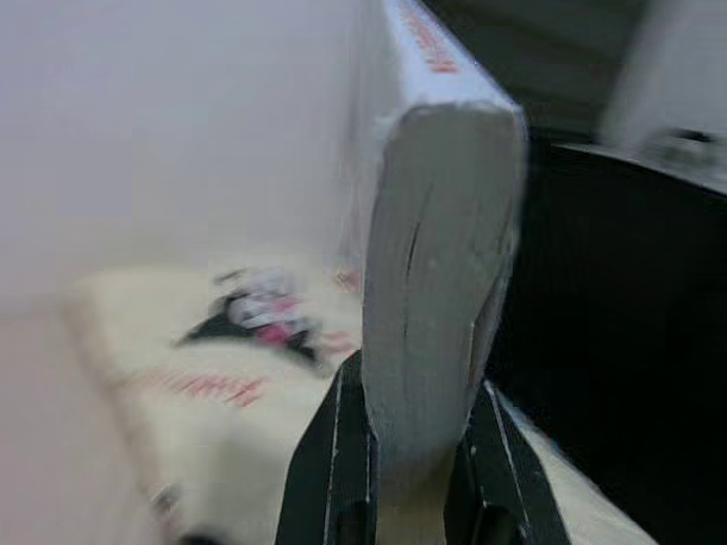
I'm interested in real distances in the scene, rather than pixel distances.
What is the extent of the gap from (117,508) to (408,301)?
0.564 meters

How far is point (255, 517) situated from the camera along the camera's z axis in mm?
470

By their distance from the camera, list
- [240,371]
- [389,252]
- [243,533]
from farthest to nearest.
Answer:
[240,371]
[243,533]
[389,252]

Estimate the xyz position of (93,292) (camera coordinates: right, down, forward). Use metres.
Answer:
(-0.434, 0.032, 0.776)

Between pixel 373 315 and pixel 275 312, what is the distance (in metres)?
0.772

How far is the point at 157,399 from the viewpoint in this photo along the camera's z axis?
1.928 feet

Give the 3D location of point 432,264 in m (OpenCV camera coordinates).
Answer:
(0.009, -0.001, 0.063)

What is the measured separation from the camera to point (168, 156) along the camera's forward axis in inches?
32.04

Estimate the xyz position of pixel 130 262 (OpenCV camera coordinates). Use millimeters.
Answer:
(-408, -18, 846)

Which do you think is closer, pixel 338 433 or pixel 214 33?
pixel 338 433

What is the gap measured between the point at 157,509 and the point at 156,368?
19.5 centimetres

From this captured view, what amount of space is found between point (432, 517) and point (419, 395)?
25 millimetres

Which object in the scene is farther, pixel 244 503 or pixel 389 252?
pixel 244 503

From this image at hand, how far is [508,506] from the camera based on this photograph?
0.065 meters

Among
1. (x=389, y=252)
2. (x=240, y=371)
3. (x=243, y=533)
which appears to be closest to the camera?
(x=389, y=252)

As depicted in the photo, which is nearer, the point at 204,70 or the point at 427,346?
the point at 427,346

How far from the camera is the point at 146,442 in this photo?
550 millimetres

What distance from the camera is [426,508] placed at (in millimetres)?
79

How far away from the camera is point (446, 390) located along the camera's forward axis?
2.73 inches

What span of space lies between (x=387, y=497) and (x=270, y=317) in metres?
0.748

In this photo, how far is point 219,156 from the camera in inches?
33.62

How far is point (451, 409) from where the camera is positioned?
71 millimetres
